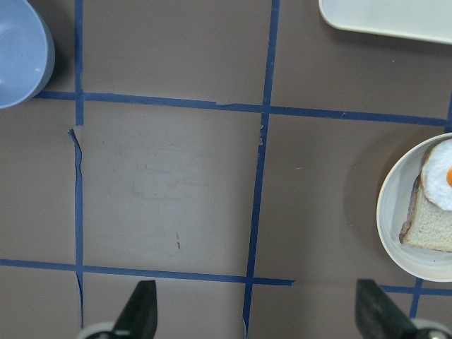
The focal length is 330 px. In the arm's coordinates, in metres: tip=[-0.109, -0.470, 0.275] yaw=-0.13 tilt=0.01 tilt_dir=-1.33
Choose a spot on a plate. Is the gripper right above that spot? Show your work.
Plate: at (390, 227)
Going straight down, the gripper lands at: (237, 187)
Offset right in the image ≈ 0.203 m
Offset up in the image ≈ -0.058 m
Image right, in the arm's axes = (cos(yaw), sin(yaw)) = (cos(-0.13), sin(-0.13)) = (0.992, -0.130)
Image up, in the arm's axes = (-sin(yaw), cos(yaw)) = (0.130, 0.992)
Move = offset right · image right + offset up · image up = 0.203 · (0.992, -0.130) + (-0.058) · (0.130, 0.992) = (0.194, -0.084) m
New position = tip + move = (-0.109, -0.470) + (0.194, -0.084) = (0.085, -0.554) m
Distance to move = √(0.194² + (-0.084)²) = 0.211 m
Lined up (within 0.02 m)? 0.211 ≥ 0.02, so no
